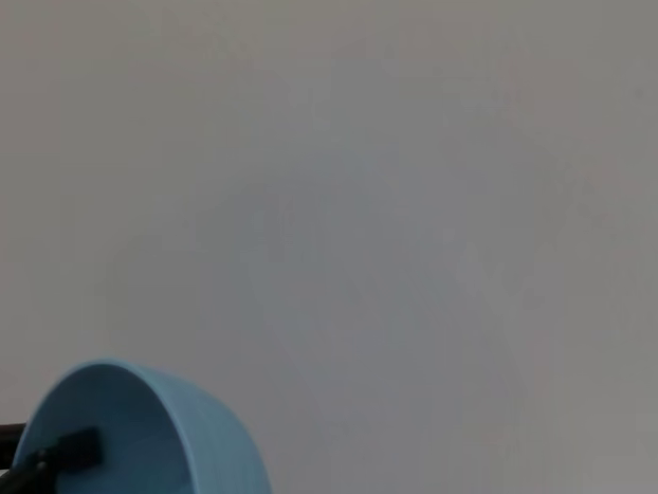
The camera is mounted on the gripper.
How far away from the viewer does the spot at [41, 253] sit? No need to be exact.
approx. 496mm
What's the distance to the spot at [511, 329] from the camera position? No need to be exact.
approx. 419mm
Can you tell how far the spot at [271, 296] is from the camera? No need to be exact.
approx. 461mm
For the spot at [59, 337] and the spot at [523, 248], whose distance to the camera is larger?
the spot at [59, 337]
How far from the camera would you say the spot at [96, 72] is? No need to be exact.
approx. 450mm
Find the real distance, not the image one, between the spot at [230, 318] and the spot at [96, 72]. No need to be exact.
approx. 196mm
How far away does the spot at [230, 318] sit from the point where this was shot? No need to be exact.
approx. 473mm
